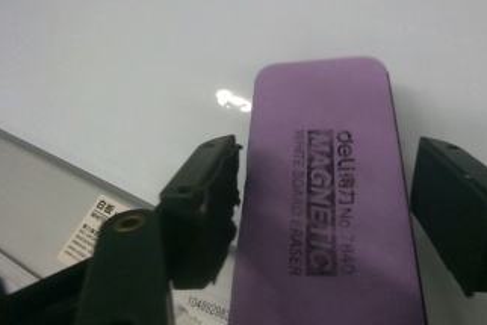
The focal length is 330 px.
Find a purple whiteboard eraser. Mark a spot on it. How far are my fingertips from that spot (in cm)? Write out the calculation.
Where the fingertips would meet: pixel (318, 162), depth ~ 11.2 cm
Purple whiteboard eraser: pixel (327, 268), depth ~ 7.8 cm
Forward = object depth - fingertip depth = 7.8 - 11.2 = -3.4 cm
Right of the fingertips ~ -0.1 cm
Down from the fingertips ~ 2.3 cm
Total distance = sqrt(forward**2 + right**2 + down**2) = sqrt((-3.4)**2 + (-0.1)**2 + 2.3**2) = 4.1 cm
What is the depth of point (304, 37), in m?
0.174
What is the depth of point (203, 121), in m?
0.164
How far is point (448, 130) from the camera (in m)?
0.138
